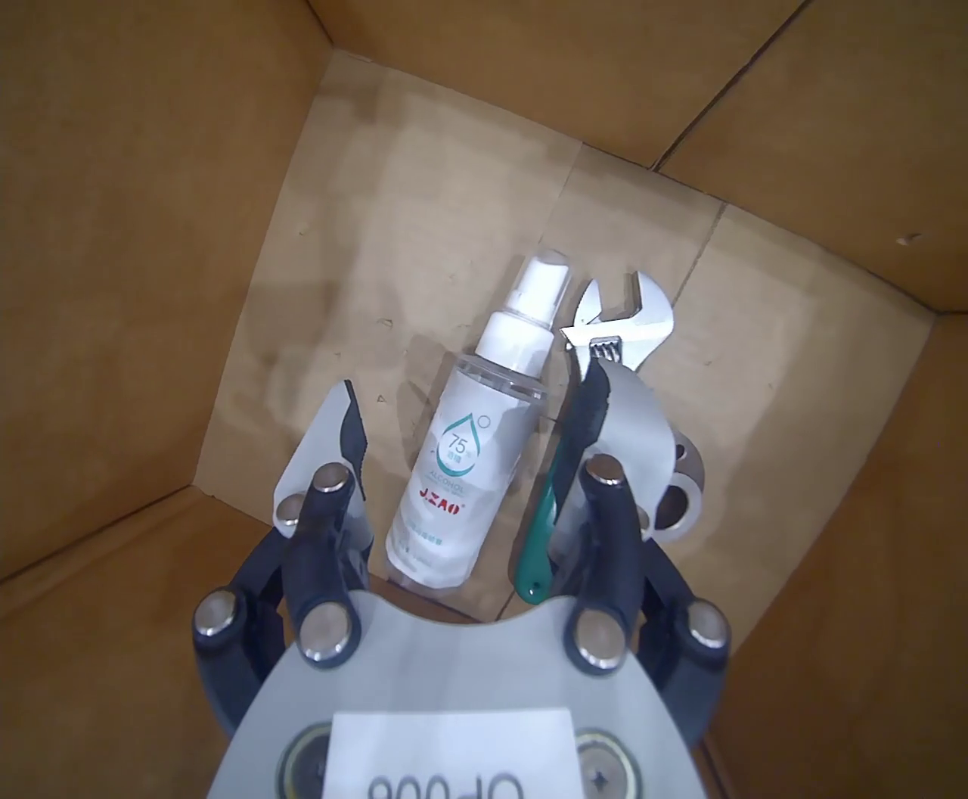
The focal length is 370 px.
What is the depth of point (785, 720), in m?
0.132
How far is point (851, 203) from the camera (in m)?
0.112
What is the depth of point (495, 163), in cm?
14.8
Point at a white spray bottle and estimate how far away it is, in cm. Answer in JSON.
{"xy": [492, 400], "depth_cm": 12.7}
